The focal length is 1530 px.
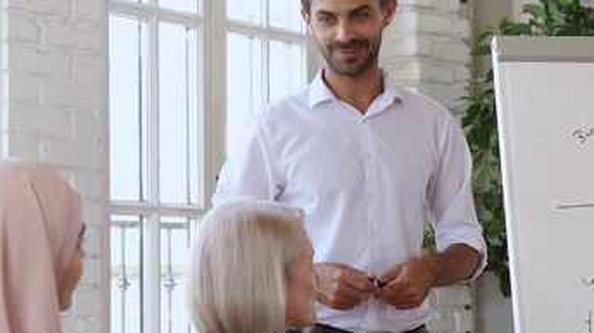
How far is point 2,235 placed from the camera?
2105 millimetres

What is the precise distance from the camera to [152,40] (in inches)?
175

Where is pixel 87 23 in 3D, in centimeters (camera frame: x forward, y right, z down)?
(405, -55, -38)

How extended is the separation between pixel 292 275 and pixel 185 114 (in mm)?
2033

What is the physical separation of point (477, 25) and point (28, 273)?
3.53 metres

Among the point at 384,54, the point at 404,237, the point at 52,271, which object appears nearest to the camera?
the point at 52,271

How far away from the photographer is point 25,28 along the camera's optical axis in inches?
152

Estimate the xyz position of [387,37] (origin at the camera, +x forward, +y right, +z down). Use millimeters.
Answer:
(5147, 301, -431)

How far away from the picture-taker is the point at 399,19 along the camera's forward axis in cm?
514

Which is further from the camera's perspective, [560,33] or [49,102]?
[560,33]

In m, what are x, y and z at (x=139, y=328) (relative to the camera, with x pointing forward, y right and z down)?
(4.38, -0.45, 0.47)

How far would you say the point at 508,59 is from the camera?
371 centimetres

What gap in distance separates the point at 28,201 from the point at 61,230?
0.27 feet

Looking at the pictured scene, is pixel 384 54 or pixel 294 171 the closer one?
pixel 294 171

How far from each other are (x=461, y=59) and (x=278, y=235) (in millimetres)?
2835

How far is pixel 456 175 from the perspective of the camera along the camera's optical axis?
3.68 m

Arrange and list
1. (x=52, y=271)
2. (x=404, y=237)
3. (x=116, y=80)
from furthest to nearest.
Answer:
(x=116, y=80) → (x=404, y=237) → (x=52, y=271)

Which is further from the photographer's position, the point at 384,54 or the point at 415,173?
the point at 384,54

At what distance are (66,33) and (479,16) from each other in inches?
76.5

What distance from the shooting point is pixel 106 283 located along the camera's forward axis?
13.9 ft

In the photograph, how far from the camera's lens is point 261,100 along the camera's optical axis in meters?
4.82

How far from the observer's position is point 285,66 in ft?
16.2

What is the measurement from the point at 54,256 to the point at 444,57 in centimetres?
316
